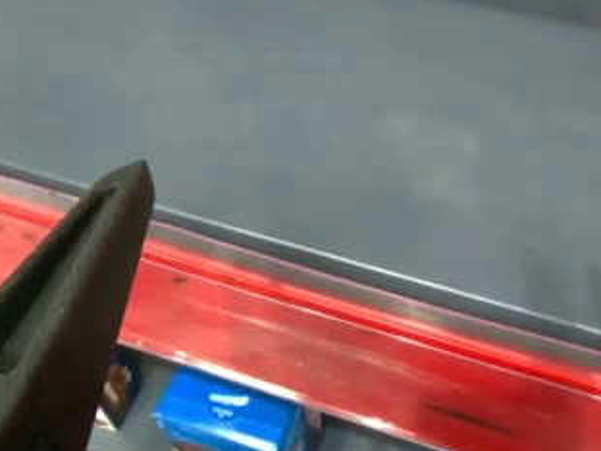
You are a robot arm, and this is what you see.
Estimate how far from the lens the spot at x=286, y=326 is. About 17.7 centimetres
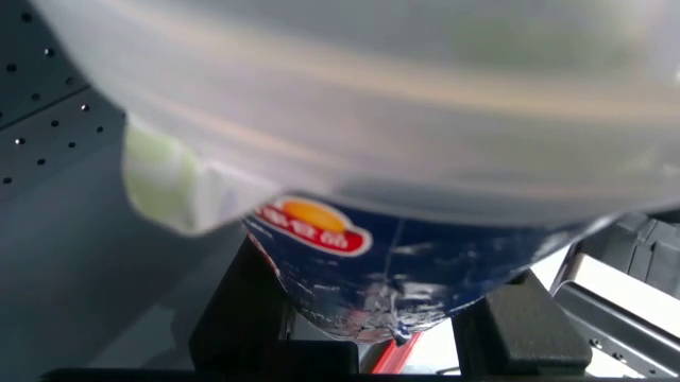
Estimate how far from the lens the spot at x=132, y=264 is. About 23.3 centimetres
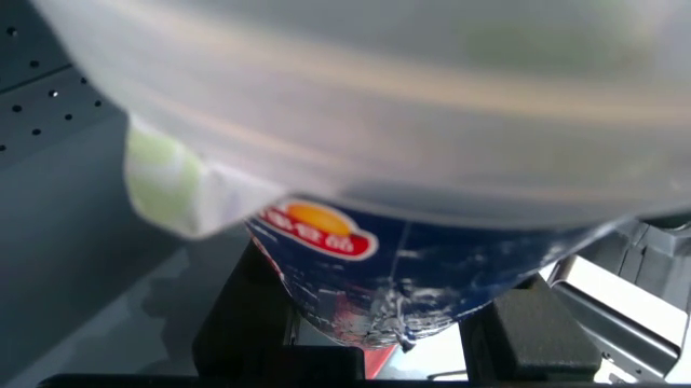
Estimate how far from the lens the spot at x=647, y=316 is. About 36.2 centimetres
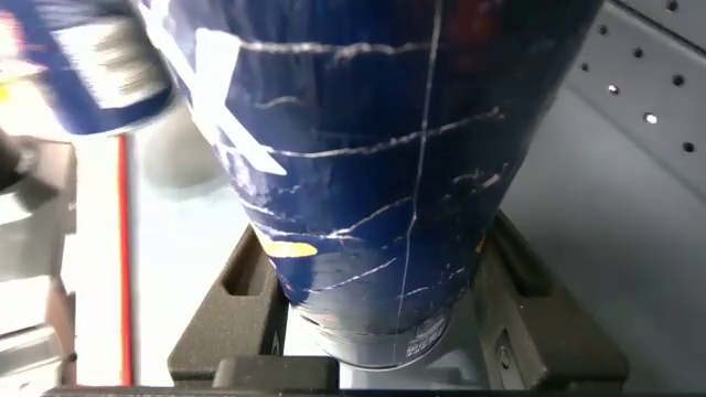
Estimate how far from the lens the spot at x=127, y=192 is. About 22.4 centimetres
